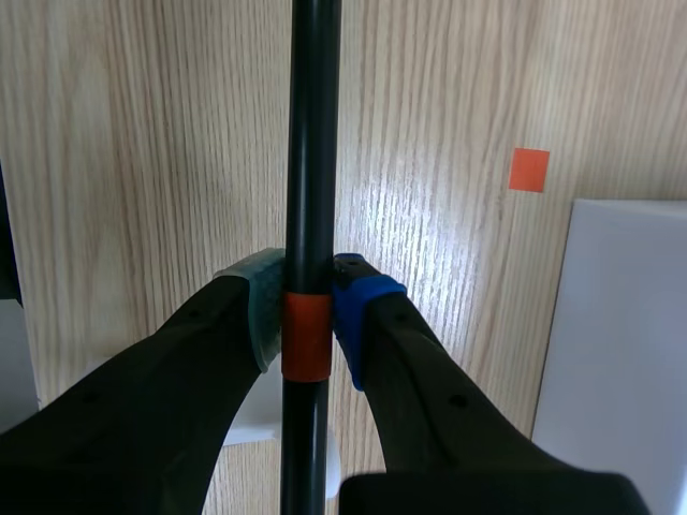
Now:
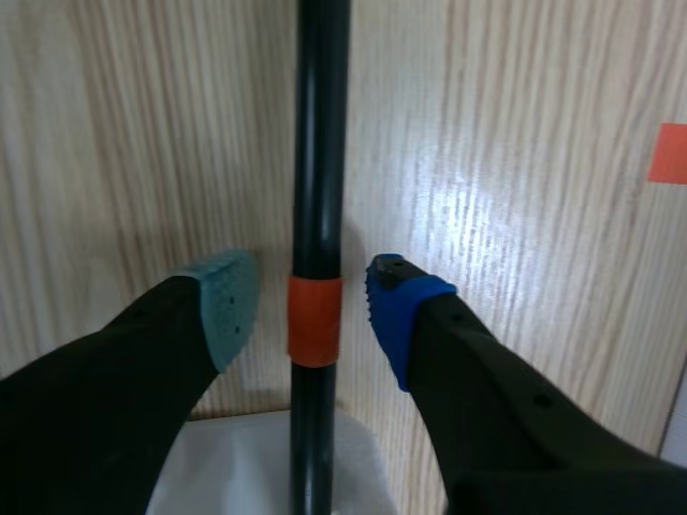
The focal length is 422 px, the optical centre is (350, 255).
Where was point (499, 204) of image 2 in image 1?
[402, 200]
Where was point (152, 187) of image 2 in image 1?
[151, 176]
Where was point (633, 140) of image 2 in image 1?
[496, 158]
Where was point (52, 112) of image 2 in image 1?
[83, 120]
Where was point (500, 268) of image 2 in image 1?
[405, 248]
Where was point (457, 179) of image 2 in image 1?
[371, 181]
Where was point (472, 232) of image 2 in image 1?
[383, 220]
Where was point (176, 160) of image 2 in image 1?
[169, 158]
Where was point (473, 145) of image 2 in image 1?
[382, 157]
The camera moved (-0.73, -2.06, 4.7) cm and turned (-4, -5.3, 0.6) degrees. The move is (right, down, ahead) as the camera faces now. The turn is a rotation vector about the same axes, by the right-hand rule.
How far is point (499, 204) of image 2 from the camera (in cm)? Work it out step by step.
Same point in image 1: (402, 200)
Lens distortion: small
Corrected for the turn = (402, 200) rotated by (4, 5.3, -0.6) degrees = (442, 168)
Parallax in x = 442 - 499 = -57 px
Pixels from centre = 442 - 350 = 92 px
Depth = (focal length * move right - pixels from centre * move ahead) / parallax = (422 * (-0.73) - 92 * 4.7) / (-57) = (-308.06 - 432.4) / (-57) = -740.46 / (-57) = 13.0 cm
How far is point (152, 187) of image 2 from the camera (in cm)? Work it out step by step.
Same point in image 1: (151, 176)
Lens distortion: small
Corrected for the turn = (151, 176) rotated by (4, 5.3, -0.6) degrees = (193, 151)
Parallax in x = 193 - 152 = 41 px
Pixels from centre = 193 - 350 = -157 px
Depth = (focal length * move right - pixels from centre * move ahead) / parallax = (422 * (-0.73) - (-157) * 4.7) / 41 = (-308.06 - (-737.9)) / 41 = 429.84 / 41 = 10.5 cm
